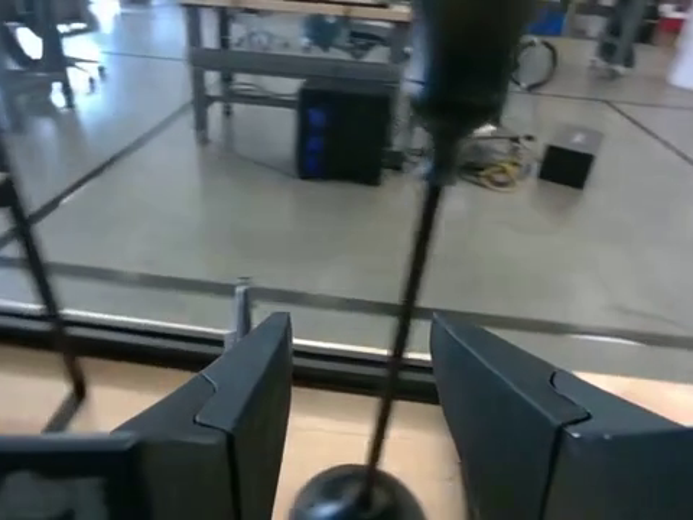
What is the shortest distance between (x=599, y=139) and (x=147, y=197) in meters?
2.62

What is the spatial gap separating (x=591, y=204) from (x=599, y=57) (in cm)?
347.0

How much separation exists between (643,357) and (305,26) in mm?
2278

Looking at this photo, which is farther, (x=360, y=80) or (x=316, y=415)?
(x=360, y=80)

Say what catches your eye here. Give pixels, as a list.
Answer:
- tall black candle stick holder (404, 325)

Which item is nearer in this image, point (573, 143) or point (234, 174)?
point (234, 174)

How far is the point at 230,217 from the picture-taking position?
215.4 cm

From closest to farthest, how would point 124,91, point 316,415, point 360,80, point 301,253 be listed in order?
point 316,415, point 301,253, point 360,80, point 124,91

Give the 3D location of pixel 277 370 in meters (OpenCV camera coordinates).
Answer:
(-0.012, 0.019, 0.083)

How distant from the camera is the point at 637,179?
2898mm

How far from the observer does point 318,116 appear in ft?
7.69

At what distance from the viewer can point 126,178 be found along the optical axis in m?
2.39

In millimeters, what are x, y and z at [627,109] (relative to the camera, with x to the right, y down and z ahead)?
(2392, -1288, 4062)

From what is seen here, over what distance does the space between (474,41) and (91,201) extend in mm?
2419

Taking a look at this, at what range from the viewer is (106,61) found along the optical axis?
4079mm

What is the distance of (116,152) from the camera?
8.710 feet

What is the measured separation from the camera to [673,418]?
0.30 meters

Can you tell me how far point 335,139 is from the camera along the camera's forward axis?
94.85 inches
